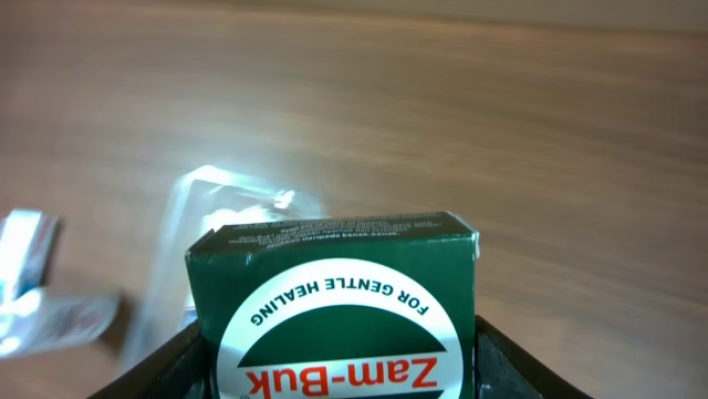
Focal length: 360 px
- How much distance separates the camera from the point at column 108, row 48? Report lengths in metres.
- The camera is 0.501 meters from the point at column 108, row 48.
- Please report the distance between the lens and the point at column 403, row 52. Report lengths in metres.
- 0.398 meters.
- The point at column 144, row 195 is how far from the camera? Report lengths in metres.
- It's roughly 0.436 meters from the lens.
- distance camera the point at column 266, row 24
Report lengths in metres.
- Looks like 0.448 meters.
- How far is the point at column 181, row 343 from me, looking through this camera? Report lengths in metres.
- I'd estimate 0.073 meters.
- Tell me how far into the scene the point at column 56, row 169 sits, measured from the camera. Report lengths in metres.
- It's roughly 0.477 meters from the lens.
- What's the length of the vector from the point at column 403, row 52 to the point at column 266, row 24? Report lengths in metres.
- Close to 0.180 meters.
